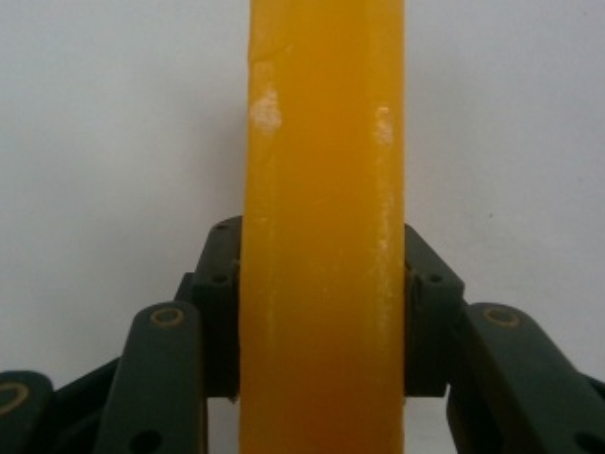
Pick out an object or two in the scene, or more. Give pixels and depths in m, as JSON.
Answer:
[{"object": "orange block", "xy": [324, 142], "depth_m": 0.073}]

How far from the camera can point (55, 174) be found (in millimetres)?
133

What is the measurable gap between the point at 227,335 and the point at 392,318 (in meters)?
0.031

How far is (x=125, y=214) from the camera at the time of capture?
0.443ft

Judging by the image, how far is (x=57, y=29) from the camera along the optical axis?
135 millimetres

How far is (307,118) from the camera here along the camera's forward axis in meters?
0.073

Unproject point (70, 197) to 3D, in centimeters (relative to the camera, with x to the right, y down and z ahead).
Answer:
(-7.9, -1.0, 13.3)

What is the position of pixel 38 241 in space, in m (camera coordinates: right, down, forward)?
(-0.089, 0.005, 0.132)

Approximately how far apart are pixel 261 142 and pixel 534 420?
0.057m

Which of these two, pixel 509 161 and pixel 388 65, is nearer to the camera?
pixel 388 65

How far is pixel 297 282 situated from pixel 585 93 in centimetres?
12.8

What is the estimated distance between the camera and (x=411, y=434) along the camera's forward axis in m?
0.121

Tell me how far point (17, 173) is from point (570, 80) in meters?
0.188

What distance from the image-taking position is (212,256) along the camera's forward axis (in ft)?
0.282

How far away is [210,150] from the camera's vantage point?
5.46 inches

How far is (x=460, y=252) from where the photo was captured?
13.6 centimetres

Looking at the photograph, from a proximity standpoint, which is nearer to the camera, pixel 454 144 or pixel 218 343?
pixel 218 343
